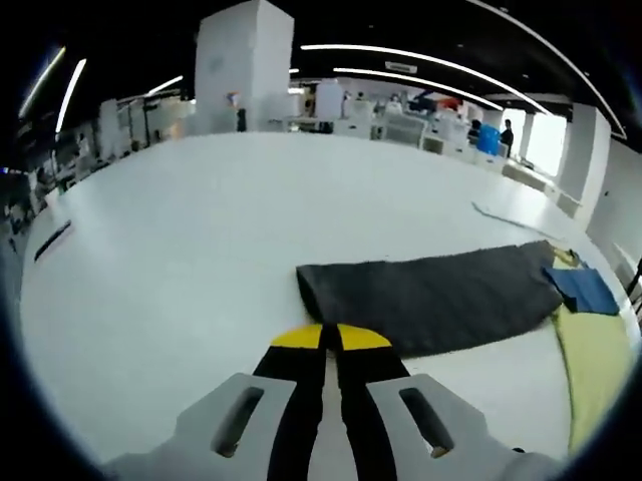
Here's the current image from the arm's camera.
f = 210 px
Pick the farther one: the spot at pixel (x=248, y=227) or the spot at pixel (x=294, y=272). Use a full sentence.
For the spot at pixel (x=248, y=227) versus the spot at pixel (x=294, y=272), the deeper object is the spot at pixel (x=248, y=227).
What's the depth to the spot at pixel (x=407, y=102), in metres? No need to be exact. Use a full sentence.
From the lens, the spot at pixel (x=407, y=102) is about 5.15 metres away.
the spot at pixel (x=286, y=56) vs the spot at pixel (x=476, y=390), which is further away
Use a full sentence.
Of the spot at pixel (x=286, y=56) and the spot at pixel (x=476, y=390), the more distant from the viewpoint is the spot at pixel (x=286, y=56).
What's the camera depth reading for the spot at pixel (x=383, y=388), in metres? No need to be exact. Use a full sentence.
The camera sees the spot at pixel (x=383, y=388) at a depth of 0.06 metres.
